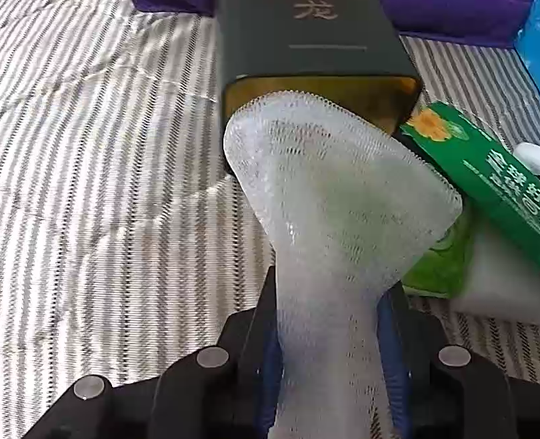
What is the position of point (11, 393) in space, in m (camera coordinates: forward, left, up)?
(0.135, 0.110, -0.074)

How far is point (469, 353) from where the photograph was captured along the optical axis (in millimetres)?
76

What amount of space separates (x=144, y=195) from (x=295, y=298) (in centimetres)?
10.7

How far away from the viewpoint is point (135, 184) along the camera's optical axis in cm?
18.4

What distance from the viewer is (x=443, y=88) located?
0.232 m

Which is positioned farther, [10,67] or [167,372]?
[10,67]

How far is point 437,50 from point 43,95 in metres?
0.259

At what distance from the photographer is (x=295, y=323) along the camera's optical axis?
99 millimetres

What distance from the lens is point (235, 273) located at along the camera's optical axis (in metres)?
0.169

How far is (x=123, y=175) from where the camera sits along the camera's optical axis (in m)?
0.185

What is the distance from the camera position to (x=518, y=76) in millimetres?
250

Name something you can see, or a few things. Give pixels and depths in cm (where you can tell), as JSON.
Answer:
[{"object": "dark tin box", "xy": [303, 33], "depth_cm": 14.7}, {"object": "green carton", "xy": [511, 211], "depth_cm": 13.9}, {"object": "green wipes pack", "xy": [438, 257]}, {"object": "white mesh pouch", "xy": [338, 219]}]

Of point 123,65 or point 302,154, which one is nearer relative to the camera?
point 302,154

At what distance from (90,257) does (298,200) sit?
11.0cm

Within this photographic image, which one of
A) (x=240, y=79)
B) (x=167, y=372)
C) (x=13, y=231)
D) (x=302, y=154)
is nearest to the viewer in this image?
(x=167, y=372)

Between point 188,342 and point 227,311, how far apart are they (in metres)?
0.020

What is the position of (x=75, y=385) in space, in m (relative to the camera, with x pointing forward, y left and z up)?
(0.075, 0.042, -0.035)

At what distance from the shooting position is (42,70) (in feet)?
0.706
